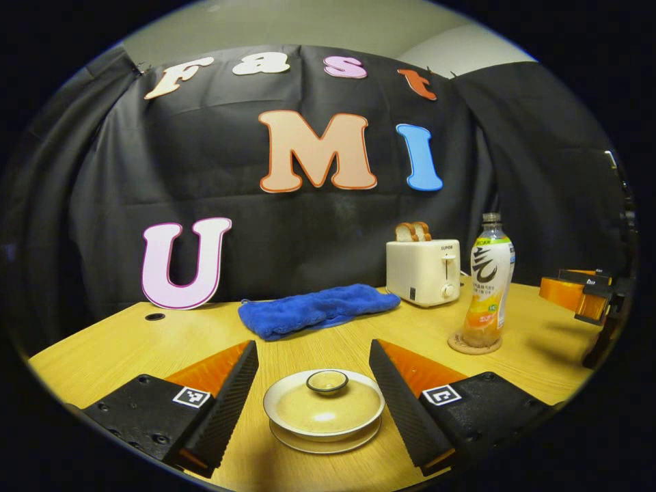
Pixel column 169, row 329 from pixel column 430, row 292, distance? (in millimetres)

551 millimetres

Compute the depth of pixel column 247, row 314 in camera coordinates. (in millimetres)

395 millimetres

Which of pixel column 270, row 220 or pixel column 487, row 227 is the shorter distance from the camera?

pixel column 487, row 227

Does pixel column 389, row 96 appear closer to the camera than pixel column 430, row 292 in this picture? (Y/N)

N

what is distance of pixel column 169, row 329 to the camera
(in millimetres)

326 millimetres

What's the range from the camera to pixel column 151, row 310? (in millimetres)

425 millimetres

Estimate the true distance between pixel column 247, row 314 and pixel column 487, row 227. (in millimetres)

445 millimetres

